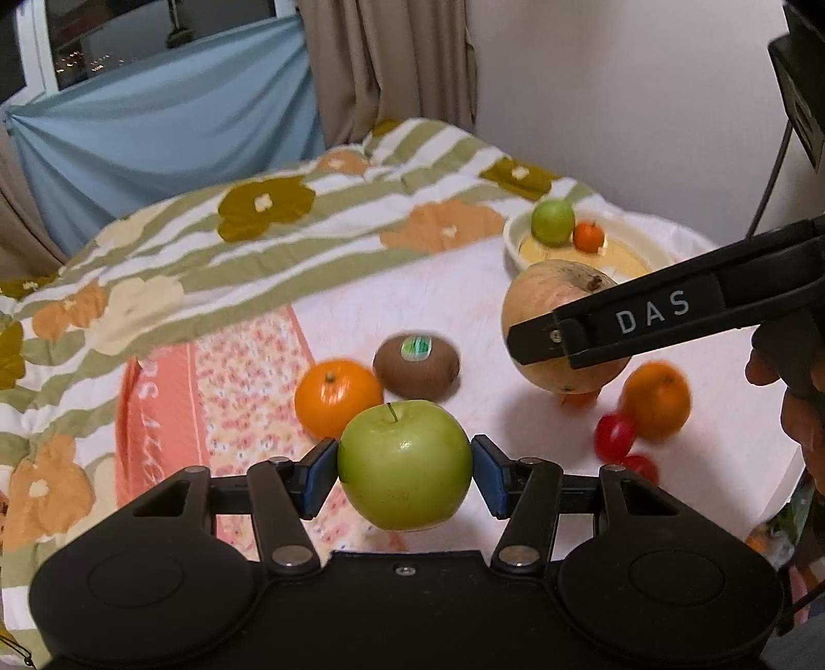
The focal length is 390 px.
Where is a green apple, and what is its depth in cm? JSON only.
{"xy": [405, 456], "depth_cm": 12.5}
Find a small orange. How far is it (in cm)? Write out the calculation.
Pixel: (333, 391)
Opposite edges: (300, 421), (367, 369)
Apparent size = √((367 − 300)² + (421 − 369)²) = 85 px
True size ≈ 5.7 cm
Distance = focal length × true size / apparent size = 390 × 5.7 / 85 = 26.2 cm
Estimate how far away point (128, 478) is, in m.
0.20
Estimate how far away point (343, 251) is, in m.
0.74
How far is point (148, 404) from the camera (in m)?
0.28
